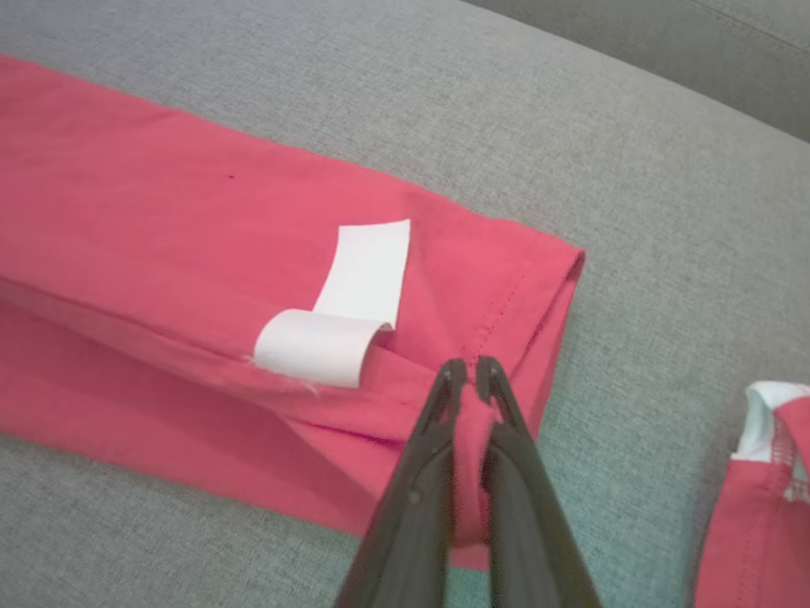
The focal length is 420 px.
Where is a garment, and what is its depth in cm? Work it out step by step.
Location: (132, 226)
Opposite edges: (154, 474), (260, 139)
Apparent span = sqrt((260 - 154)^2 + (474 - 139)^2) = 351 px
Actual span ≈ 13.0 cm
Distance = focal length * actual span / apparent span = 420 * 13.0 / 351 = 15.6 cm
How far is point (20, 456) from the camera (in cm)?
13.2
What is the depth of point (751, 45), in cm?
31.9
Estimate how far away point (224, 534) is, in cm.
12.9
